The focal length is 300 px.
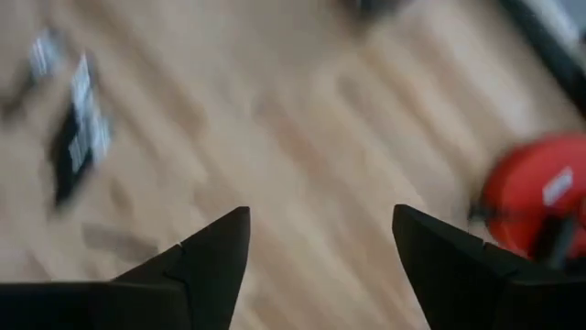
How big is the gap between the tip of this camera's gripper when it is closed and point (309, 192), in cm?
24.5

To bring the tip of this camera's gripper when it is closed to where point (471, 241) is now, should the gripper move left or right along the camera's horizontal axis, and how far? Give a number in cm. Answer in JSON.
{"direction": "right", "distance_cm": 3.3}

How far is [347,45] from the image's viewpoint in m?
0.33

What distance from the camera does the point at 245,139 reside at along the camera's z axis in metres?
0.35

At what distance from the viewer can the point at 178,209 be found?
1.205ft

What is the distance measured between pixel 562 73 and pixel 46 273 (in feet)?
2.18

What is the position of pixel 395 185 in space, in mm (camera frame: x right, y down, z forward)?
(112, 22, 346)

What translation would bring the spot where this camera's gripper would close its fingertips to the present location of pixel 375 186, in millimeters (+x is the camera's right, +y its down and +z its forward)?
(79, 5, 238)

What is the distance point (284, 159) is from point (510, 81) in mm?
266

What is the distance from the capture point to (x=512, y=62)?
0.32 m

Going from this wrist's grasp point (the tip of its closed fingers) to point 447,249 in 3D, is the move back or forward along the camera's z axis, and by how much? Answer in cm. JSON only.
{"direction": "back", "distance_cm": 3.5}

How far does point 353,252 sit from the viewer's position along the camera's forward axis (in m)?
0.36

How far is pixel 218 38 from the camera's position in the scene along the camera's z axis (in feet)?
1.11

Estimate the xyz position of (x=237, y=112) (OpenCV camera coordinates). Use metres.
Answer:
(-0.072, -0.064, 0.348)

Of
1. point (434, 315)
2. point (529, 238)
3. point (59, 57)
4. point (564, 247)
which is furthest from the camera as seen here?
point (59, 57)

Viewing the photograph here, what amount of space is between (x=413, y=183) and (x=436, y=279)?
28.2cm

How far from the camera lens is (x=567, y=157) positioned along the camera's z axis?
0.30 m

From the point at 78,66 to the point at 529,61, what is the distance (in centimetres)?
51.9

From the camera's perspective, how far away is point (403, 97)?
1.094 feet

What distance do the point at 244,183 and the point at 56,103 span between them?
0.25 metres

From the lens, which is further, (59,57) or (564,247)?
(59,57)

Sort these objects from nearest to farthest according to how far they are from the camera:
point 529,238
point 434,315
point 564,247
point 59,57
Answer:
point 434,315
point 564,247
point 529,238
point 59,57

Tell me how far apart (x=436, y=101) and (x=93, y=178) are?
0.42 metres

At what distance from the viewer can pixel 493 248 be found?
0.226ft

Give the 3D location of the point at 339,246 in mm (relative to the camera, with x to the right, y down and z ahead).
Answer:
(48, 96, 359)

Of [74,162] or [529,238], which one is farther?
[74,162]

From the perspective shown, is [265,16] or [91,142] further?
[91,142]
